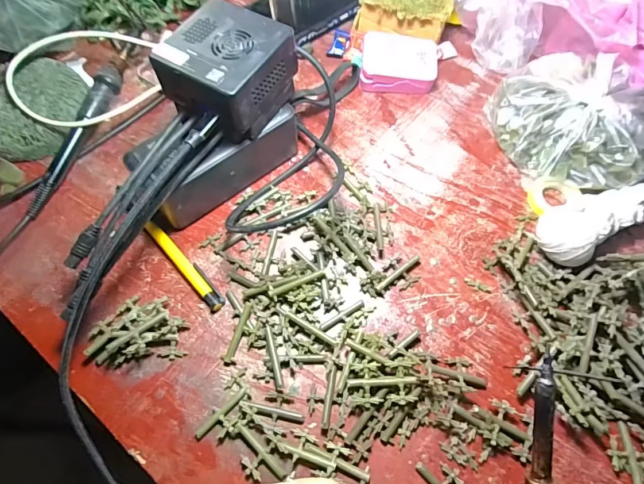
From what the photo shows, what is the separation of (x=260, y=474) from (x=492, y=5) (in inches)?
16.79

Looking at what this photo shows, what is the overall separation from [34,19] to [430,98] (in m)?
0.39

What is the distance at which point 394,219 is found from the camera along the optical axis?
0.33 metres

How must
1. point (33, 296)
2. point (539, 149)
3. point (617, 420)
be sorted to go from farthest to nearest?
point (539, 149) → point (33, 296) → point (617, 420)

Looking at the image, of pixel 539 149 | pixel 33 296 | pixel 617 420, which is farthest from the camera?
pixel 539 149

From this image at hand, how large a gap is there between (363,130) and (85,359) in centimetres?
29.8

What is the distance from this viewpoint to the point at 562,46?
1.262 feet

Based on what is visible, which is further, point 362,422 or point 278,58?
point 278,58

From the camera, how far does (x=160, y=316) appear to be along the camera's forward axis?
28.8 centimetres

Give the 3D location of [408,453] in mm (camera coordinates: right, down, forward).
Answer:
(57, 140, 254)

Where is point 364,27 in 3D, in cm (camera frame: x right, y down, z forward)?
(4.6, -22.4, 42.5)

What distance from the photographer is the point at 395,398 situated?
25.6 cm

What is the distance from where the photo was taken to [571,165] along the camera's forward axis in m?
0.34

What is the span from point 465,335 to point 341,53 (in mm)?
308

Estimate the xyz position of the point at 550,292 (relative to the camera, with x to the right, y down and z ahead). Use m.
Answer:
(0.174, 0.038, 0.293)

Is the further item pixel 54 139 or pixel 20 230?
pixel 54 139

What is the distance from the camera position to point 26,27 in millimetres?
396

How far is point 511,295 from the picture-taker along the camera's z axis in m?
0.30

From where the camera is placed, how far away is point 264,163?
362 mm

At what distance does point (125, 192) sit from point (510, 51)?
14.53 inches

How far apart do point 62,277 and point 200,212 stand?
0.12 meters

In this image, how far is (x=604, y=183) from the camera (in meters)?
0.32

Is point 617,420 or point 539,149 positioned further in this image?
point 539,149
